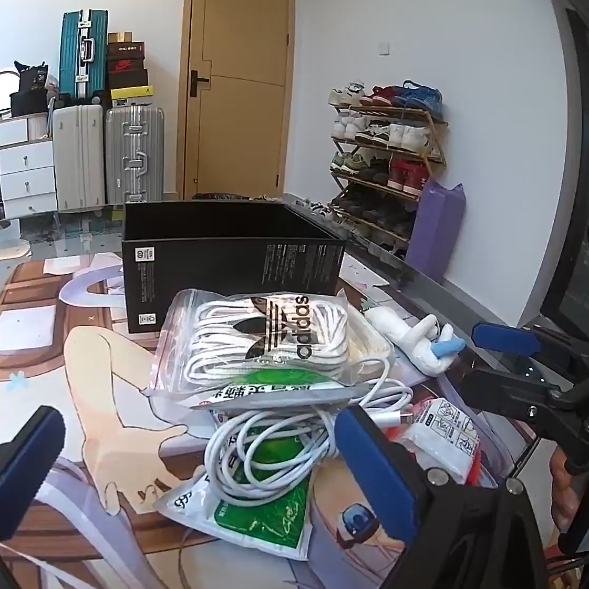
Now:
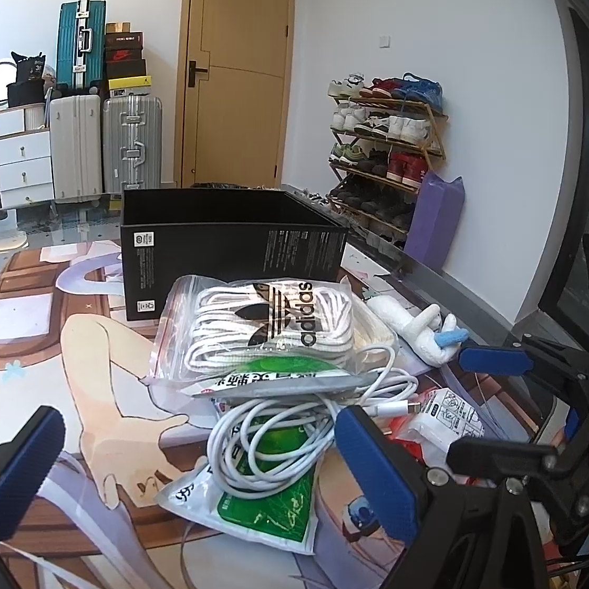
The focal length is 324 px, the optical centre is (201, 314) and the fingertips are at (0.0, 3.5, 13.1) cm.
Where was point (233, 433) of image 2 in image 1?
[230, 443]
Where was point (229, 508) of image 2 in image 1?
[226, 515]
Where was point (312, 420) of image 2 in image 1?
[307, 430]
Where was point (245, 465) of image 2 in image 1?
[241, 474]
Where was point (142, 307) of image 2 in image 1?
[143, 320]
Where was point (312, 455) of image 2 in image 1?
[308, 464]
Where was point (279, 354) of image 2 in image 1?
[275, 367]
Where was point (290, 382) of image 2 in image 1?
[284, 394]
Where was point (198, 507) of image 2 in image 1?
[195, 514]
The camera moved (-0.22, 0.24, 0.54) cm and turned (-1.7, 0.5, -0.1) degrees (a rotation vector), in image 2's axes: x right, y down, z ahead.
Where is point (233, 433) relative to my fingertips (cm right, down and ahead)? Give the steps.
In image 1: (230, 443)
Lens distortion: small
Without the rotation = (230, 443) rotated by (1.7, -0.5, 0.1) degrees = (227, 432)
Parallax in x = 227 - 233 = -6 px, too small to triangulate
Depth by eye ~ 13.0 cm
Right of the camera ~ 1.4 cm
Down from the camera ~ 5.0 cm
From the fingertips = (right, down, depth) - fingertips = (1.4, 5.0, 13.0) - (0.0, 3.5, 13.1) = (1.4, 1.5, -0.1) cm
Between the fingers? maybe
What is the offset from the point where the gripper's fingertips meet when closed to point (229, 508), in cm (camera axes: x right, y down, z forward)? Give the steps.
In image 1: (226, 515)
Lens distortion: too large to triangulate
Depth by eye ~ 11.4 cm
Right of the camera ~ 1.2 cm
Down from the camera ~ 7.9 cm
From the fingertips = (right, down, depth) - fingertips = (1.2, 7.9, 11.4) - (0.0, 3.5, 13.1) = (1.2, 4.4, -1.7) cm
Between the fingers? no
